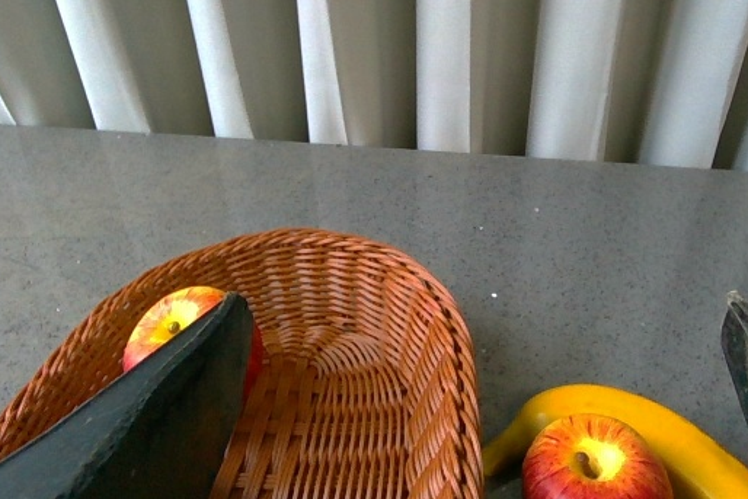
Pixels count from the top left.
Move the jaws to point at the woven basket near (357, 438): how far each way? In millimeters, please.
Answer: 50 left / 223 down
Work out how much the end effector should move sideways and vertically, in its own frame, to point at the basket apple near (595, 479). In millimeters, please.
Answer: 74 right / 195 down
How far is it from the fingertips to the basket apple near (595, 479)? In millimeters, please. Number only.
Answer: 230
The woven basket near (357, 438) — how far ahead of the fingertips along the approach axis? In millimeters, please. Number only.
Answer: 142
